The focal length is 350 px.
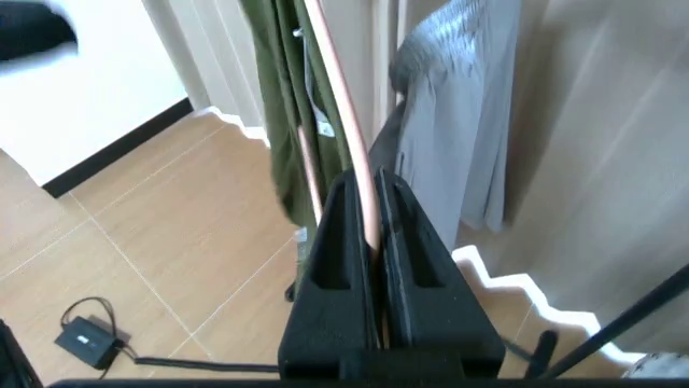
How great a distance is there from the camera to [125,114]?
1.66m

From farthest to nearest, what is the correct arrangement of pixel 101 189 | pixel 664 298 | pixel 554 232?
1. pixel 101 189
2. pixel 554 232
3. pixel 664 298

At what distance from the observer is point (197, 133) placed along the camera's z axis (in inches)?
66.24

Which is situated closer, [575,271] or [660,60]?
[660,60]

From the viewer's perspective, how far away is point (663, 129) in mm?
531

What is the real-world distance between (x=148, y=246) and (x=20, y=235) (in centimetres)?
61.7

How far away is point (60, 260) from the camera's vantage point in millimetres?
1374

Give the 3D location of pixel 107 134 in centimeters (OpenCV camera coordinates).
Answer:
(-112.0, -29.4, 164.5)

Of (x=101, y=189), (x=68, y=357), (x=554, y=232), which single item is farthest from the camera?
(x=101, y=189)

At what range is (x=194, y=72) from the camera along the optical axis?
1.34m

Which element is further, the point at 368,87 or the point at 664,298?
the point at 368,87

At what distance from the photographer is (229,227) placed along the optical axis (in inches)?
53.59

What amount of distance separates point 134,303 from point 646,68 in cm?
149.2

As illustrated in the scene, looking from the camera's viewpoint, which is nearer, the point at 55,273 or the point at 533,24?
the point at 533,24

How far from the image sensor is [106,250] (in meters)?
1.38

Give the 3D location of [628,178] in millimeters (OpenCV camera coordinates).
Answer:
(512, -32, 618)

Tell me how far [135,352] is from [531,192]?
126.0cm

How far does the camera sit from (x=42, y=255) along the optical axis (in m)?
1.39

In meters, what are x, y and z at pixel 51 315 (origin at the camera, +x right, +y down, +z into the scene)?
(-1.043, 0.427, 1.234)

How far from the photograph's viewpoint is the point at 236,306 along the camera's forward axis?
1.18 meters

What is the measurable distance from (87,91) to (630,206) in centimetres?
191.3

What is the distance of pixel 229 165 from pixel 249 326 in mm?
712

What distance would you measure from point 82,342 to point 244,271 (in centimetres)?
54.0
